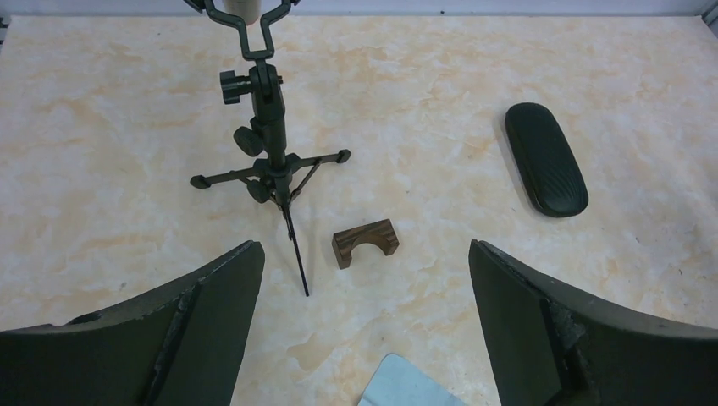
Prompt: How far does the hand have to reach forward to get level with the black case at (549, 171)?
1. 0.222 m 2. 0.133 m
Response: 1. 0.222 m

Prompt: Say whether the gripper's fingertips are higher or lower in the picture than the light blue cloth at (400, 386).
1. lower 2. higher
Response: 2. higher

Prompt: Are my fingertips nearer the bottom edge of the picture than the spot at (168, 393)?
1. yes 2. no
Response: 2. no

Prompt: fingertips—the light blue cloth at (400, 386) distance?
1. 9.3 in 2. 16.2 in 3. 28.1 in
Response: 1. 9.3 in

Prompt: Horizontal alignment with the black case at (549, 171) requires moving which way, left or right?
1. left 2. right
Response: 2. right

